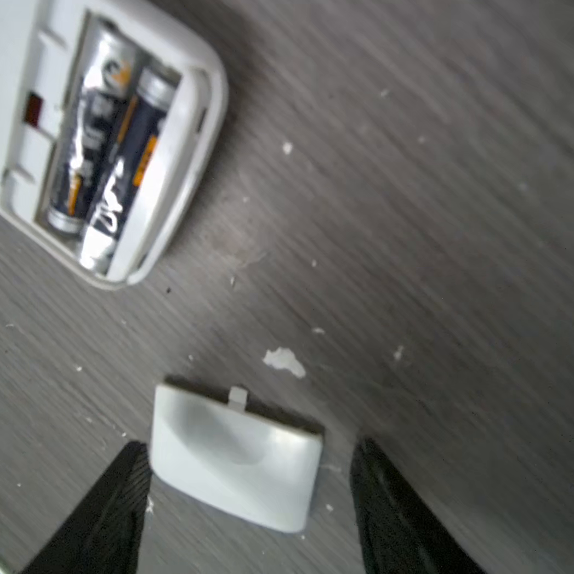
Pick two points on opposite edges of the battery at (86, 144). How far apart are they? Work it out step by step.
Real size: about 4.2 cm
Opposite edges: (63, 233), (117, 32)
Size in pixels = sqrt((117 - 63)^2 + (233 - 32)^2) = 208 px
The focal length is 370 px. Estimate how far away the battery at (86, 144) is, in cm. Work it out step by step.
Distance = focal length * real size / size in pixels = 370 * 4.2 / 208 = 7.5 cm
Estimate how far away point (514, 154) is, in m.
0.07
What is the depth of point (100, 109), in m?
0.07
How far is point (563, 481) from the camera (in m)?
0.08
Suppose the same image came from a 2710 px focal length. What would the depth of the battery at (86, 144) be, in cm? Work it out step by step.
Distance = focal length * real size / size in pixels = 2710 * 4.2 / 208 = 54.7 cm
